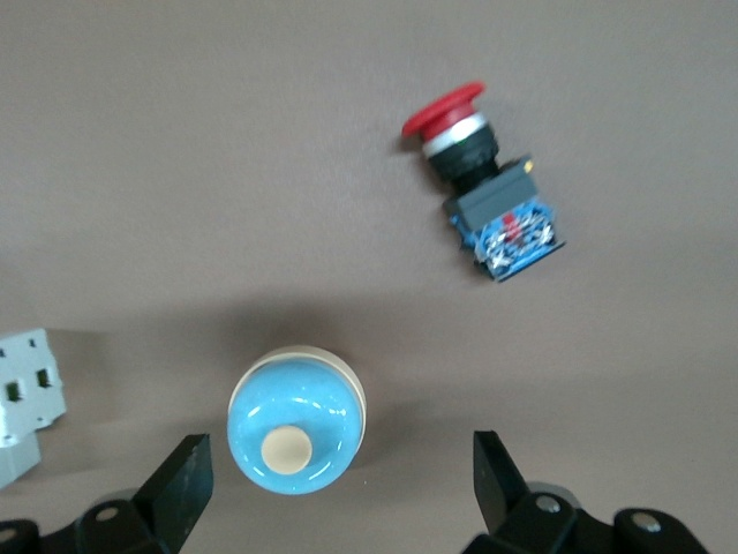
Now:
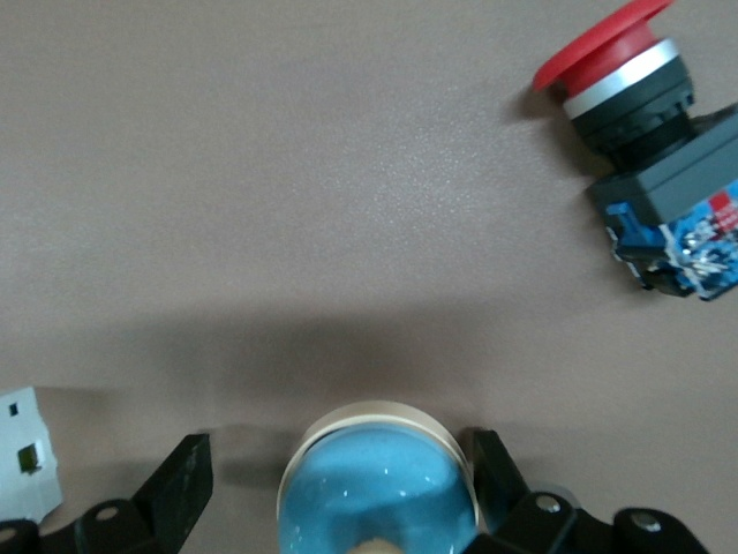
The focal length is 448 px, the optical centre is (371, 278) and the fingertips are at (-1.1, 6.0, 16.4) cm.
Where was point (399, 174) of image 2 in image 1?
[314, 187]
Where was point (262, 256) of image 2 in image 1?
[217, 240]
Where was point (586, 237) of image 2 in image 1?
[442, 236]
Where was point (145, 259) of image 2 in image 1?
[131, 240]
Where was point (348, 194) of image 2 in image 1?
[279, 199]
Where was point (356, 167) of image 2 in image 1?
[285, 181]
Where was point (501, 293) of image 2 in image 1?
[383, 273]
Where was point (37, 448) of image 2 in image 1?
[48, 372]
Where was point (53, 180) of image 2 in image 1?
[61, 178]
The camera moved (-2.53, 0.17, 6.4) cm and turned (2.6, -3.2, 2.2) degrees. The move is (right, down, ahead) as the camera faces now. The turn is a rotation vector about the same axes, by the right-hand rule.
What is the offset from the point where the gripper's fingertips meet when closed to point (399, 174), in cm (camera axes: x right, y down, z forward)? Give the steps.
Match in image 1: (314, 187)
Lens distortion: small
With the camera's turn undone = (314, 187) rotated by (-2.6, 3.2, -2.2) degrees = (337, 210)
Shift in x = 337 − 399 = -62 px
Pixels from centre = 337 − 371 = -34 px
Depth = (focal length × move right − pixels from centre × move ahead) ÷ shift = (448 × (-2.53) − (-34) × 6.4) ÷ (-62) = (-1133.44 − (-217.6)) ÷ (-62) = -915.84 ÷ (-62) = 14.8 cm
Right of the camera = (x − centre x) × depth ÷ focal length = (399 − 371) × 14.8 ÷ 448 = 0.9 cm
Down from the camera = (y − centre y) × depth ÷ focal length = (174 − 278) × 14.8 ÷ 448 = -3.4 cm
Offset = (right, down, depth) − fingertips = (0.9, -3.4, 14.8) − (-1.1, 6.0, 16.4) = (2.0, -9.4, -1.6) cm
If I closed now, would that point be between the fingertips? no
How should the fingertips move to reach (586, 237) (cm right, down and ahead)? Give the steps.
Match in image 1: (442, 236)
Lens distortion: small
With the camera's turn undone = (442, 236) rotated by (-2.6, 3.2, -2.2) degrees = (466, 253)
Shift in x = 466 − 586 = -120 px
Pixels from centre = 466 − 371 = 95 px
Depth = (focal length × move right − pixels from centre × move ahead) ÷ shift = (448 × (-2.53) − 95 × 6.4) ÷ (-120) = (-1133.44 − 608) ÷ (-120) = -1741.44 ÷ (-120) = 14.5 cm
Right of the camera = (x − centre x) × depth ÷ focal length = (586 − 371) × 14.5 ÷ 448 = 7.0 cm
Down from the camera = (y − centre y) × depth ÷ focal length = (237 − 278) × 14.5 ÷ 448 = -1.3 cm
Offset = (right, down, depth) − fingertips = (7.0, -1.3, 14.5) − (-1.1, 6.0, 16.4) = (8.1, -7.3, -1.9) cm
If I closed now, would that point be between the fingertips? no
